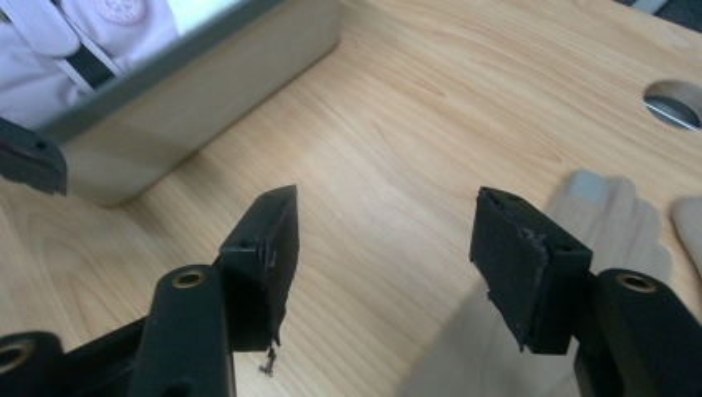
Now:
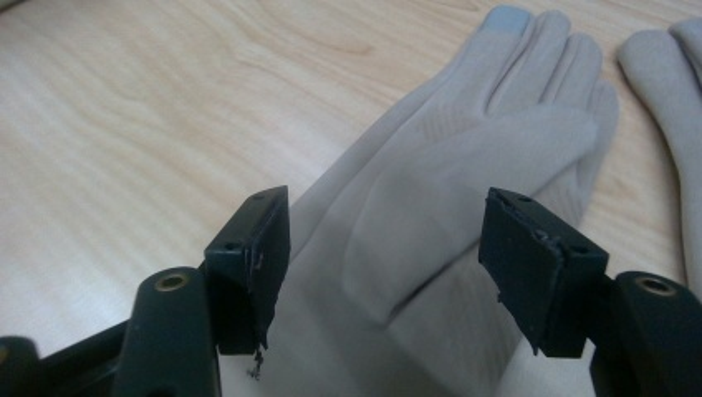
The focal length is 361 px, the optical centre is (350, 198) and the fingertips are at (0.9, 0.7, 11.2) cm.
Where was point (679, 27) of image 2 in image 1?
out of view
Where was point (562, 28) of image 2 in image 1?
[629, 198]
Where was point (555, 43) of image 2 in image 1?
[625, 214]
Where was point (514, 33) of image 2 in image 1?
[593, 203]
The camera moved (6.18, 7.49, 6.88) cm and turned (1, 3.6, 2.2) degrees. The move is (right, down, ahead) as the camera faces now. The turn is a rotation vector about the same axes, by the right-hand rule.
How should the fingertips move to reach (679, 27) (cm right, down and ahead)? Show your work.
Same point in image 1: out of view, so can't triangulate
Estimated depth ≈ 16.4 cm
Right of the camera = (x − centre x) × depth / focal length = (679 − 350) × 16.4 / 361 = 14.9 cm
Down from the camera = (y − centre y) × depth / focal length = (27 − 198) × 16.4 / 361 = -7.8 cm
From the fingertips = (right, down, depth) − fingertips = (14.9, -7.8, 16.4) − (0.9, 0.7, 11.2) = (14.0, -8.5, 5.2) cm
Between the fingers? no
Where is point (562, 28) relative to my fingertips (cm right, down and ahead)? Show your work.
Same point in image 1: (629, 198)
Lens distortion: small
With the camera's turn undone = (629, 198) rotated by (-1, -3.6, -2.2) degrees = (594, 194)
Parallax in y = 194 − 28 = 166 px
Pixels from centre = 194 − 198 = -4 px
Depth = (focal length × move down − pixels from centre × move ahead) / parallax = (361 × 7.49 − (-4) × 6.88) / 166 = (2703.89 − (-27.52)) / 166 = 2731.41 / 166 = 16.5 cm
Right of the camera = (x − centre x) × depth / focal length = (562 − 350) × 16.5 / 361 = 9.7 cm
Down from the camera = (y − centre y) × depth / focal length = (28 − 198) × 16.5 / 361 = -7.8 cm
From the fingertips = (right, down, depth) − fingertips = (9.7, -7.8, 16.5) − (0.9, 0.7, 11.2) = (8.8, -8.5, 5.3) cm
Between the fingers? no
